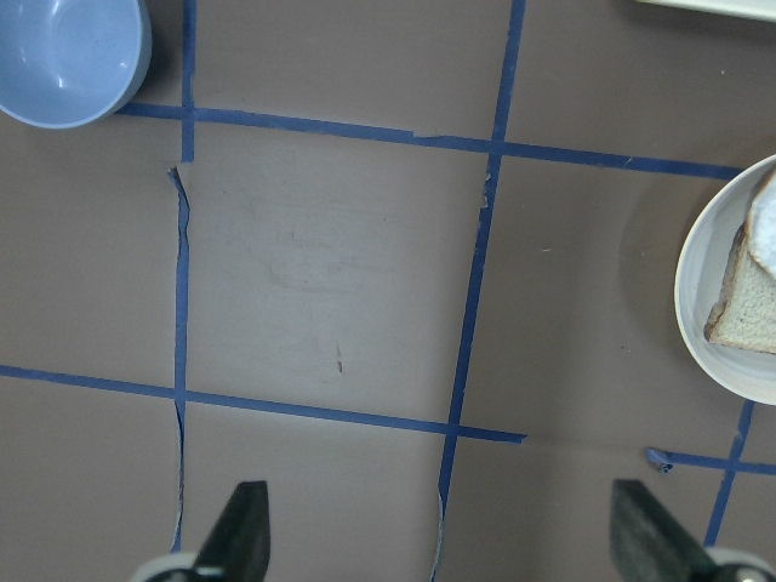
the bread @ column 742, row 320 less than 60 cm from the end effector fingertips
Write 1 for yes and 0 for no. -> 1
